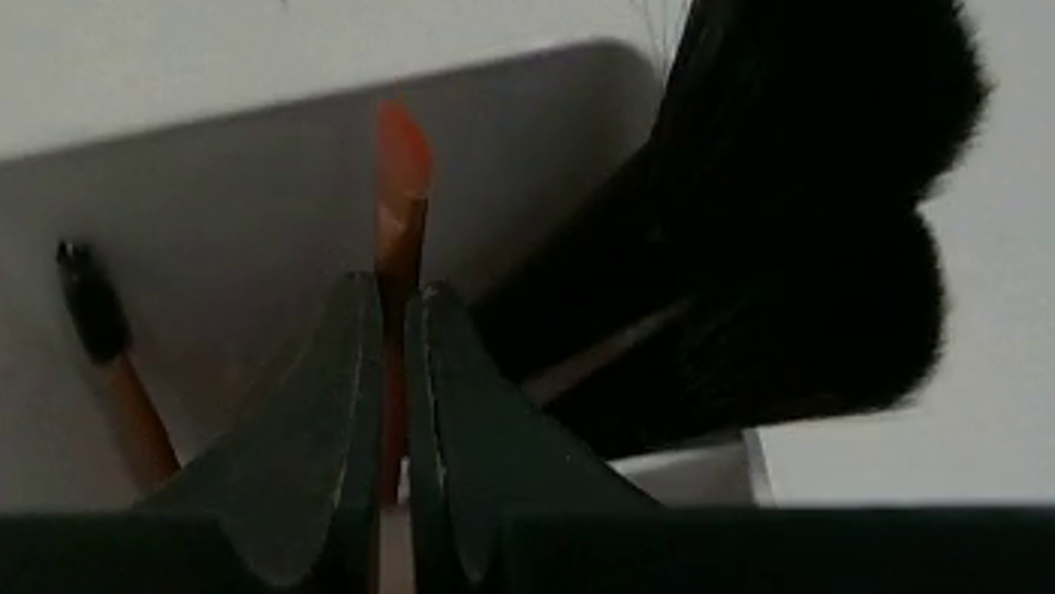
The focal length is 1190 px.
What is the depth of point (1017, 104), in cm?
28.6
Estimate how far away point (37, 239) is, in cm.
16.0
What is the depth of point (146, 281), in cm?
17.4
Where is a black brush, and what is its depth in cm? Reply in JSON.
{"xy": [815, 333], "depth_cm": 11.5}
